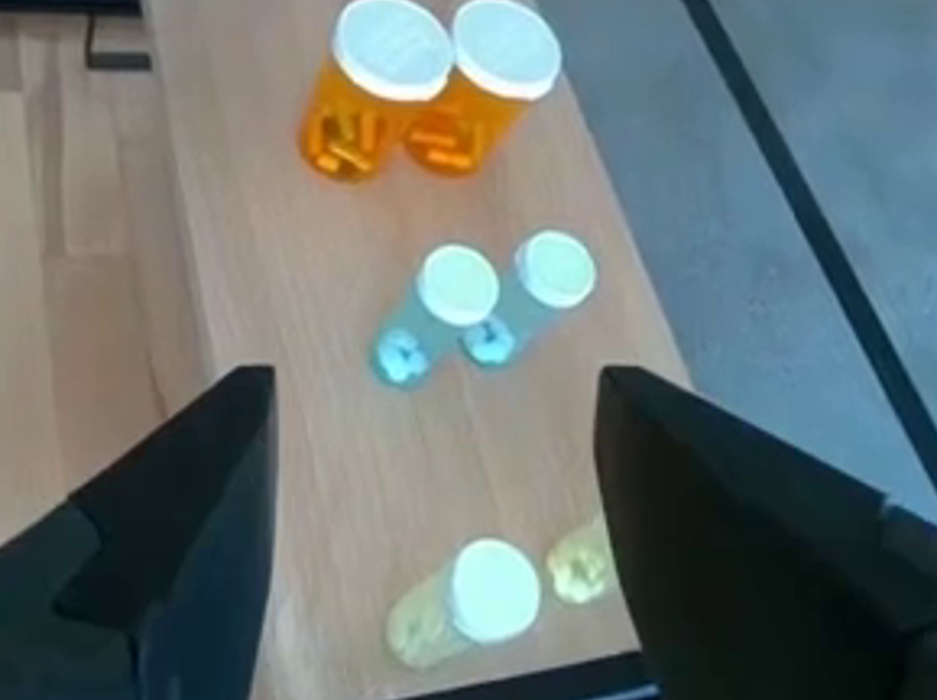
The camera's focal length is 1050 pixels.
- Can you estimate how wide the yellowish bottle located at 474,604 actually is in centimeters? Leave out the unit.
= 2.3
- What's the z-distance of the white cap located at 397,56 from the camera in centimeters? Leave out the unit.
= 38.9
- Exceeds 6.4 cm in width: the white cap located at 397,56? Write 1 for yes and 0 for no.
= 0
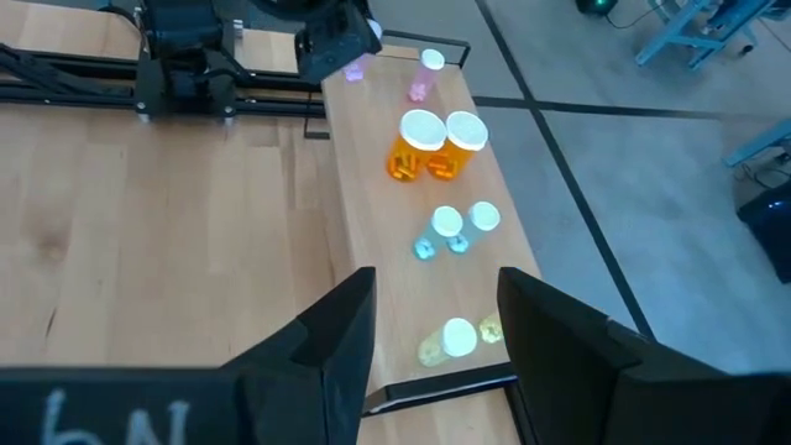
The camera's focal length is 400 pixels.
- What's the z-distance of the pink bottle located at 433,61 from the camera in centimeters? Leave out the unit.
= 45.3
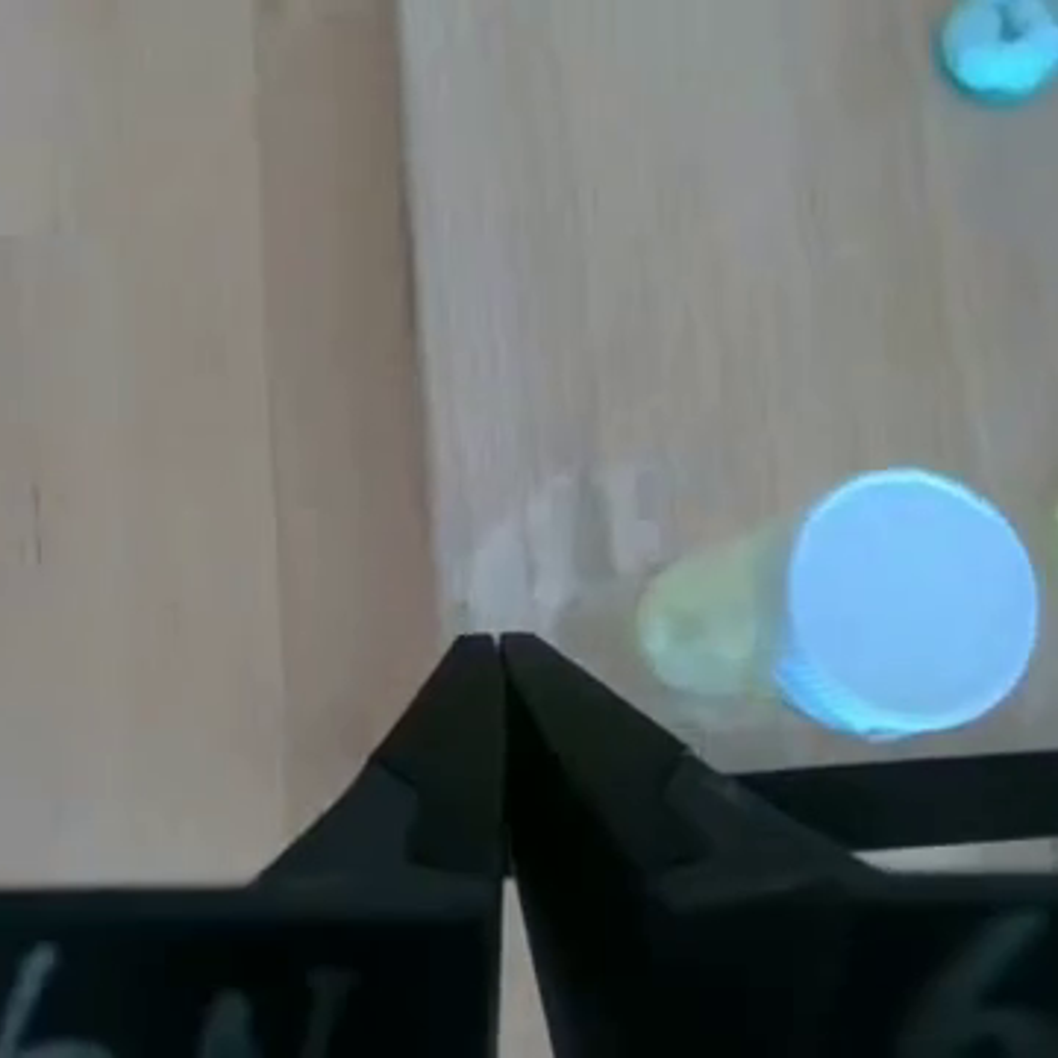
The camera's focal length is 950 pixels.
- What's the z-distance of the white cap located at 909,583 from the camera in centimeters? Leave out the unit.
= 9.5
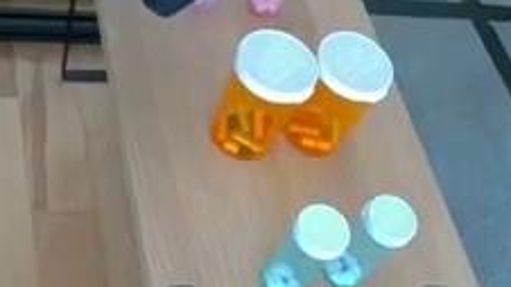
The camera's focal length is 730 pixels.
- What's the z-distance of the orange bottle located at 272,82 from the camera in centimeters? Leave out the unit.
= 38.6
